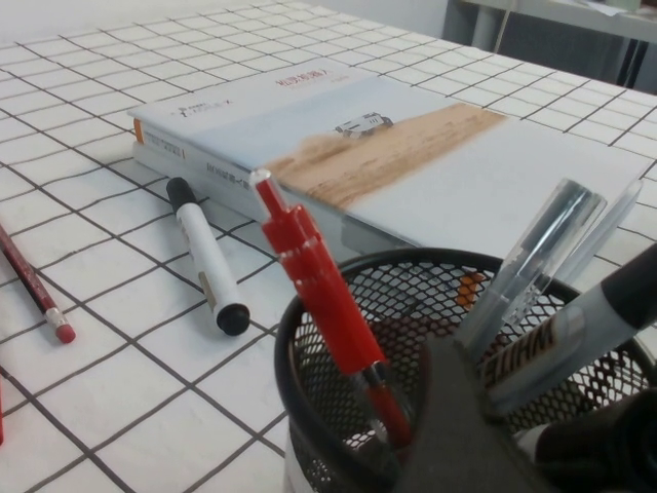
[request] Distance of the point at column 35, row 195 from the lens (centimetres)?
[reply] 38.3 centimeters.
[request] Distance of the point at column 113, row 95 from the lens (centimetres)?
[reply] 53.3 centimeters.
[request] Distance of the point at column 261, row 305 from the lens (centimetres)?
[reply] 31.1 centimeters.
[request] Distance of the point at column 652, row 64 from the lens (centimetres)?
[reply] 217.8 centimeters.
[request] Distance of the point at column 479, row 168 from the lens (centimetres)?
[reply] 38.9 centimeters.
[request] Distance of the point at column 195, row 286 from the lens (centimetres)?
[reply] 32.0 centimeters.
